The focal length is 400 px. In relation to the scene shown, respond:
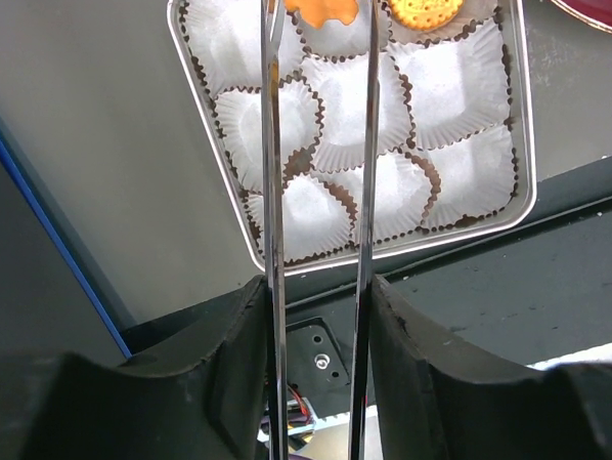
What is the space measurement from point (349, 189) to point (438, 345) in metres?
0.20

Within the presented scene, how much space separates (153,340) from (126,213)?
12.6 cm

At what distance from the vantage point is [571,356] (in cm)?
32.8

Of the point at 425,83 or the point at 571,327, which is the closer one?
the point at 425,83

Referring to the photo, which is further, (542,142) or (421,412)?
(542,142)

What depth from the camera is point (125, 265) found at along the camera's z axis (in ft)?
1.13

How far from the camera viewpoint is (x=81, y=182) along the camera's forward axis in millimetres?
321

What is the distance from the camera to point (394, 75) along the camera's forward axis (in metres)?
0.24

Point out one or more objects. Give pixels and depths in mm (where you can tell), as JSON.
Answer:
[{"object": "round orange cookie", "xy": [429, 0], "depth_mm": 236}, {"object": "orange flower cookie", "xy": [325, 0]}]

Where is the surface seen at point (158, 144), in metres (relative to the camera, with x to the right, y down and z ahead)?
(-0.111, -0.064, 0.303)

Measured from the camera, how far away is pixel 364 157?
0.27 metres

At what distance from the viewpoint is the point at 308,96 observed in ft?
0.82

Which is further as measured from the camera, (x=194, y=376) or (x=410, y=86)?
(x=410, y=86)

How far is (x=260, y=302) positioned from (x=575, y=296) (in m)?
0.29

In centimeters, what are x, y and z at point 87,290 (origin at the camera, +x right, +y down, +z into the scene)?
(-18.1, 5.0, 33.3)

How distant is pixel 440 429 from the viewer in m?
0.06

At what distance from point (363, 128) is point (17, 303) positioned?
327mm

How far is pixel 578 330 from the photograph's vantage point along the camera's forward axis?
1.048 feet
